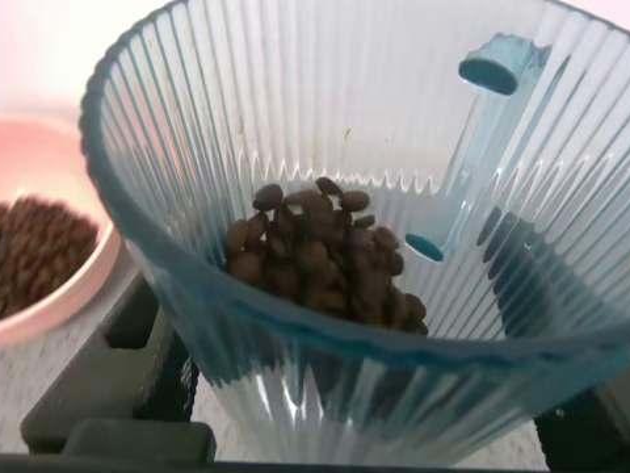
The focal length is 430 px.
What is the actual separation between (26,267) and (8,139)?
82 mm

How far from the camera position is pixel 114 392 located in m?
0.069

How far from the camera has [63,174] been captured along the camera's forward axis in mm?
281

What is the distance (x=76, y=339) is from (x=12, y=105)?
0.173m

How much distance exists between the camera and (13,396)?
0.253m

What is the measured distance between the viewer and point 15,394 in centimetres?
25.4

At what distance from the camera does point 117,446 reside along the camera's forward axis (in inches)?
2.36

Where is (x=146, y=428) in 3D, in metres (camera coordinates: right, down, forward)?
(-0.025, 0.028, 0.063)

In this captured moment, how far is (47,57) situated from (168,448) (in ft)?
0.980

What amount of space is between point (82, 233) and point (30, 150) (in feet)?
0.199

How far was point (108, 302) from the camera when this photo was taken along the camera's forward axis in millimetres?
289

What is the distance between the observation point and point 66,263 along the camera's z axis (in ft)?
0.911

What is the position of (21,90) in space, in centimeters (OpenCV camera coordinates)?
(-20.1, -10.0, 29.2)

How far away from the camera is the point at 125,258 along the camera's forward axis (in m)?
0.307

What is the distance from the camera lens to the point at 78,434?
6.1cm

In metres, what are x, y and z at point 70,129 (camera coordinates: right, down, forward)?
(-0.153, -0.067, 0.267)
